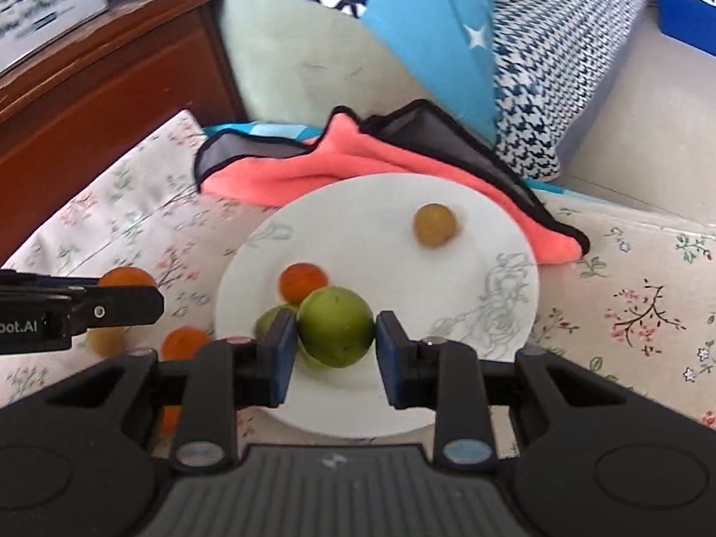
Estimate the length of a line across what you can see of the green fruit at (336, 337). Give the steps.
True size: about 2.6 cm
Opposite edges: (333, 286), (339, 368)
Size in pixels = sqrt((339 - 333)^2 + (368 - 286)^2) = 82 px
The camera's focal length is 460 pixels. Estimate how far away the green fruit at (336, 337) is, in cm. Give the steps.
Distance from the camera = focal length * true size / size in pixels = 460 * 2.6 / 82 = 14.6 cm
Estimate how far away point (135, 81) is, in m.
0.43
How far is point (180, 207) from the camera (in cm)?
42.1
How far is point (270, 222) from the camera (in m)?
0.34
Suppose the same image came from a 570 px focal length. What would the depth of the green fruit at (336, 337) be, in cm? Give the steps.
Distance from the camera = focal length * true size / size in pixels = 570 * 2.6 / 82 = 18.1 cm
